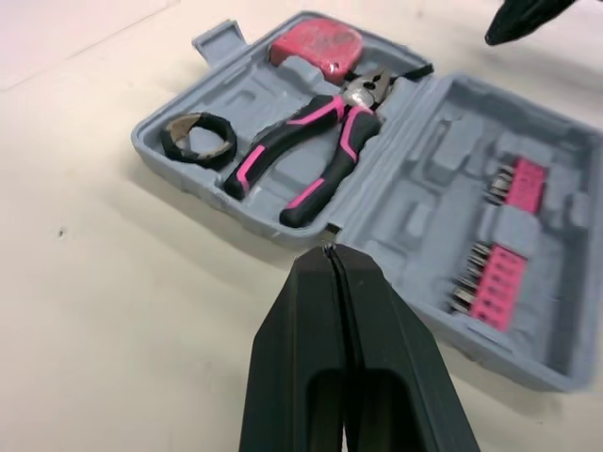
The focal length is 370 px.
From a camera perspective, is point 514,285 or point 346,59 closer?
point 514,285

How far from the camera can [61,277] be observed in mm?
172

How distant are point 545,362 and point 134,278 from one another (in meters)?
0.190

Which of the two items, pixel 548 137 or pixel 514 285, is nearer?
pixel 514 285

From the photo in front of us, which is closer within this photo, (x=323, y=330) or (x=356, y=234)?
(x=323, y=330)

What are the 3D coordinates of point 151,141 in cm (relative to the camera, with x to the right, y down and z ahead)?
(-8.6, -4.7, 20.8)

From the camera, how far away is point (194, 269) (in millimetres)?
178

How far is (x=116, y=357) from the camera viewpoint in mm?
154

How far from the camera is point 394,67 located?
28.4 cm

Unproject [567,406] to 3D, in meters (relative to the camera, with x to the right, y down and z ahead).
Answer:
(0.114, 0.078, 0.157)

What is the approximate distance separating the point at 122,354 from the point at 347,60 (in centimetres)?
23.5

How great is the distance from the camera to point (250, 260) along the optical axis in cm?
18.4

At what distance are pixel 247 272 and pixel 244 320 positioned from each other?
0.080ft

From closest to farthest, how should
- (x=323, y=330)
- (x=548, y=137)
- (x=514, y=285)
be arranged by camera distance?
(x=323, y=330)
(x=514, y=285)
(x=548, y=137)

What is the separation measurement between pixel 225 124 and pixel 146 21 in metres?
0.170

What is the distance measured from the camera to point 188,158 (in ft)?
0.659

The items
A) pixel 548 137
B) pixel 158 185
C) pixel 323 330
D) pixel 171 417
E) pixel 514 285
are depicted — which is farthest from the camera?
pixel 548 137

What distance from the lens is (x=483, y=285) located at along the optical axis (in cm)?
17.5

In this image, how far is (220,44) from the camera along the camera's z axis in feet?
0.818

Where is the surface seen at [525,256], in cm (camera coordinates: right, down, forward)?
(11.1, 1.6, 18.3)

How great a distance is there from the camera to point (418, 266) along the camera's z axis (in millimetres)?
184

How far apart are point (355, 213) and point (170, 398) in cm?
12.0

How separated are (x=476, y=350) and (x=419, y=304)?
0.099 feet
